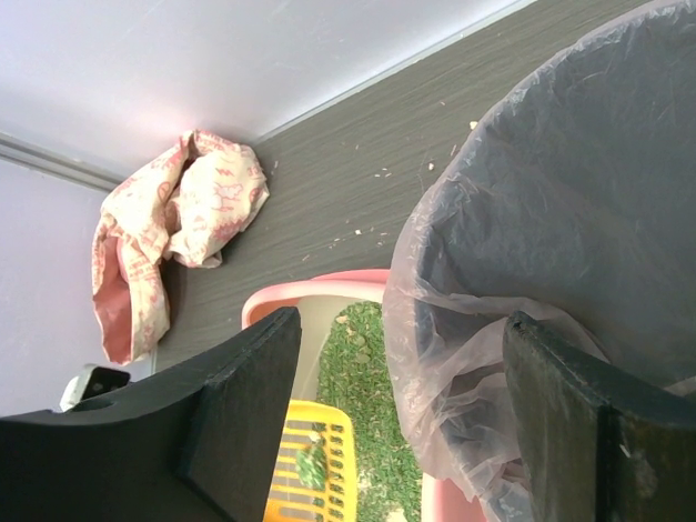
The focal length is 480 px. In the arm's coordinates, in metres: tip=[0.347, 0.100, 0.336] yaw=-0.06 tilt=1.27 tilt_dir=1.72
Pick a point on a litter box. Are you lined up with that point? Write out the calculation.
Litter box: pixel (333, 291)
Where the gripper would land, going straight down: (620, 386)
Error right in the picture: about -0.191 m
Error up in the picture: about 0.080 m
Picture right, in the arm's axes = (cos(yaw), sin(yaw)) = (cos(-0.06), sin(-0.06)) = (0.998, -0.060)
Picture up, in the arm's axes = (-sin(yaw), cos(yaw)) = (0.060, 0.998)
Move = error right * picture right + error up * picture up = -0.191 * (0.998, -0.060) + 0.080 * (0.060, 0.998) = (-0.186, 0.091) m
Target = tip + move = (0.347, 0.100) + (-0.186, 0.091) = (0.161, 0.191) m
Length of the move = sqrt((-0.186)^2 + 0.091^2) = 0.207 m
Lined up (within 0.02 m)? 0.207 >= 0.02, so no
